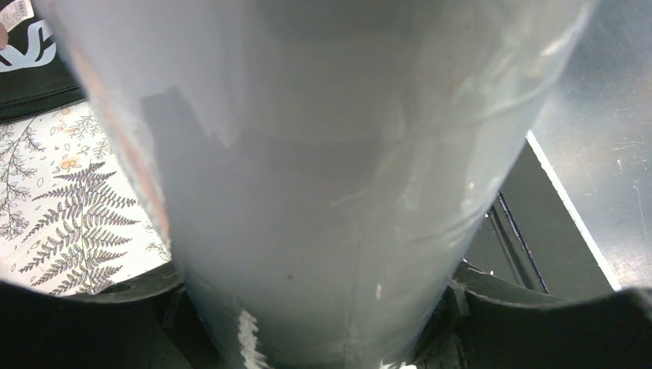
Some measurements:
Input: Find the depth of the surface at 613,58. (Unit: mm) Roughly is fine.
Output: 435mm
Input: Of the surface at 122,275 and the surface at 564,144, which is a longer way from the camera?
Output: the surface at 564,144
Input: camera to the surface at 88,243 distance pls
(Unit: mm) Roughly is fine.
Output: 298mm
Input: So how far away from us is the surface at 541,147 in this picture? (Unit: mm) Roughly is fine.
Output: 361mm
Input: camera to the surface at 40,115 distance pls
(Unit: mm) Roughly is fine.
Output: 370mm
